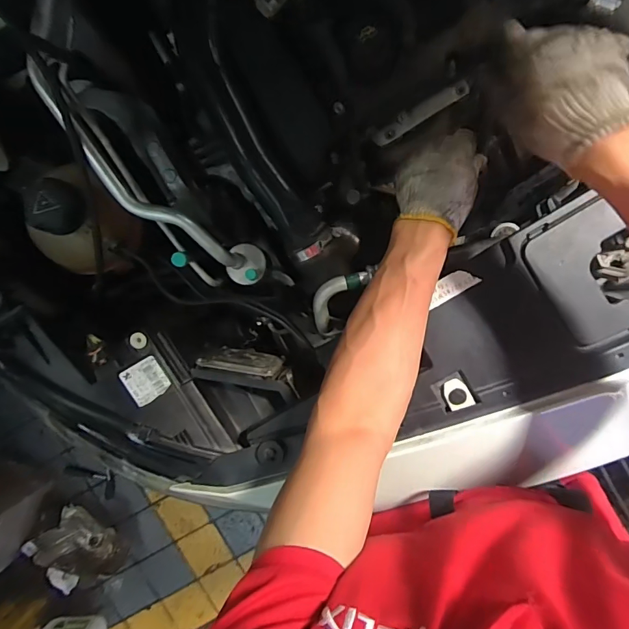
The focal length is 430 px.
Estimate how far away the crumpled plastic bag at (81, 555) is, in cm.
130.4
